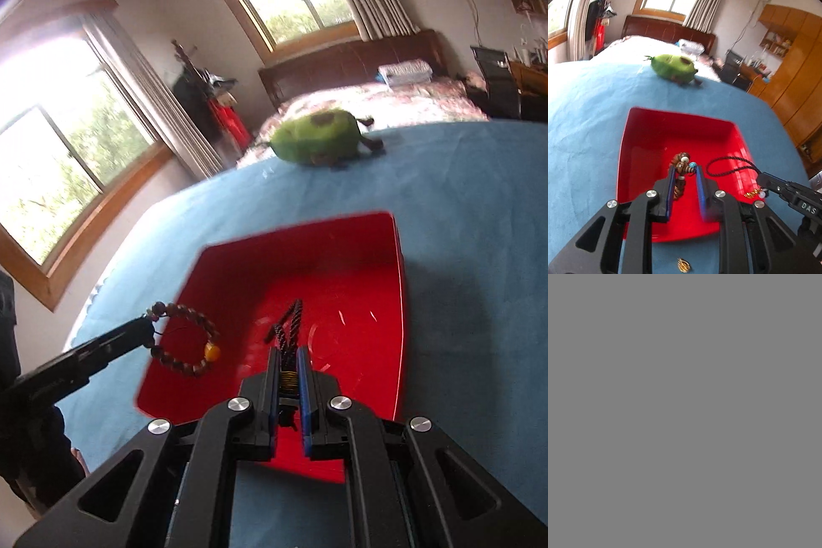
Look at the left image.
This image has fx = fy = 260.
- distance the spot at pixel (389, 145) to the spot at pixel (453, 267) (centimetres): 32
- the spot at pixel (329, 252) distance from lens (centimetres): 29
- estimated depth of the spot at pixel (389, 145) (centimetres): 43
- camera proximity the spot at pixel (210, 381) vs the spot at pixel (217, 282): spot at pixel (210, 381)
